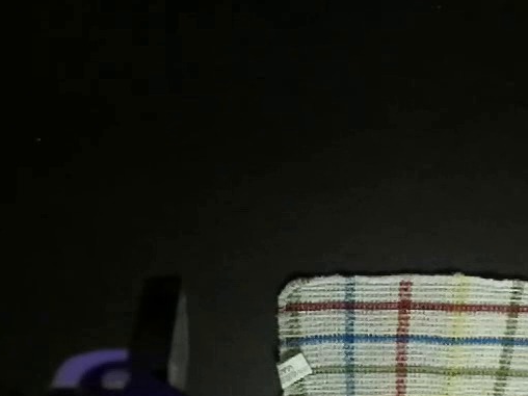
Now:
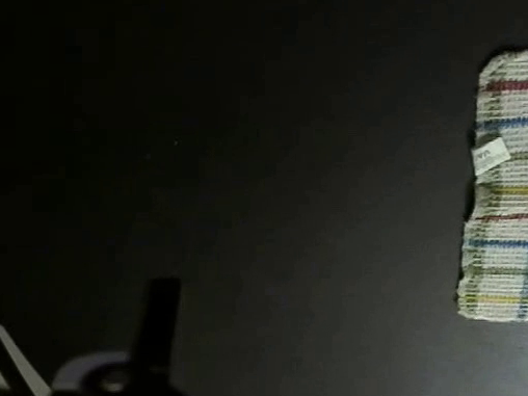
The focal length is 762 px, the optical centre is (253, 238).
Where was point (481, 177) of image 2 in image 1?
[287, 390]
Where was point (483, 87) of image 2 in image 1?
[283, 308]
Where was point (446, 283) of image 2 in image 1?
out of view
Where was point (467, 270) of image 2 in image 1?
out of view
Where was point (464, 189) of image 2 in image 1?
out of view
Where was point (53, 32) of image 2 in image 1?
out of view
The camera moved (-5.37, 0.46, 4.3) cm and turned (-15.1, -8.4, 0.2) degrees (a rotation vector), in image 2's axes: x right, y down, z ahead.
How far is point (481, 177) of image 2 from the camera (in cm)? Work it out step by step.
In image 1: (287, 390)
Lens distortion: small
Without the rotation = (287, 390) rotated by (15.1, 8.4, -0.2) degrees = (400, 187)
Disparity in x = 400 - 481 = -81 px
Pixels from centre = 400 - 253 = 147 px
Depth = (focal length * move right - pixels from centre * move ahead) / disparity = (762 * (-5.37) - 147 * 4.3) / (-81) = (-4091.94 - 632.1) / (-81) = -4724.04 / (-81) = 58.3 cm
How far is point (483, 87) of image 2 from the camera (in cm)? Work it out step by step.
In image 1: (283, 308)
Lens distortion: small
Without the rotation = (283, 308) rotated by (15.1, 8.4, -0.2) degrees = (398, 104)
Disparity in x = 398 - 483 = -85 px
Pixels from centre = 398 - 253 = 145 px
Depth = (focal length * move right - pixels from centre * move ahead) / disparity = (762 * (-5.37) - 145 * 4.3) / (-85) = (-4091.94 - 623.5) / (-85) = -4715.44 / (-85) = 55.5 cm
